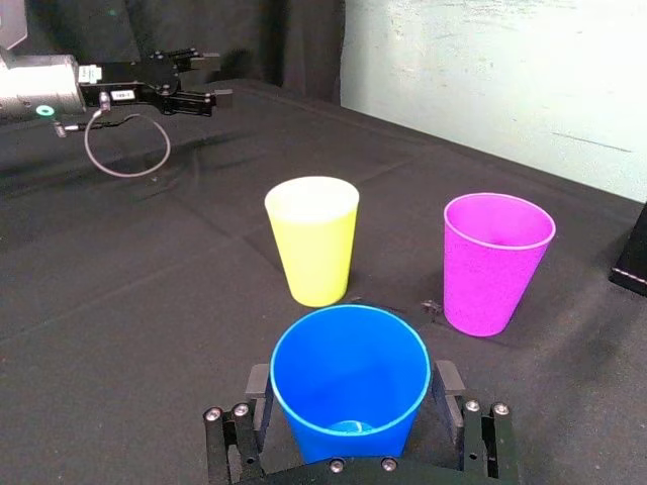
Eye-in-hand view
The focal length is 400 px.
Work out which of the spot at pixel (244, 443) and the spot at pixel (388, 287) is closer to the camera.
the spot at pixel (244, 443)
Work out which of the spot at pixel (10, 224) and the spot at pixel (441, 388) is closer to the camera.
the spot at pixel (441, 388)
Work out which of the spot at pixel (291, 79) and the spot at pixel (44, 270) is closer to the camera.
the spot at pixel (44, 270)
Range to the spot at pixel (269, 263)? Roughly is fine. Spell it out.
thirty-five centimetres
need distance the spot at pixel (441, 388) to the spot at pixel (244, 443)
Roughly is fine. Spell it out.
eight centimetres
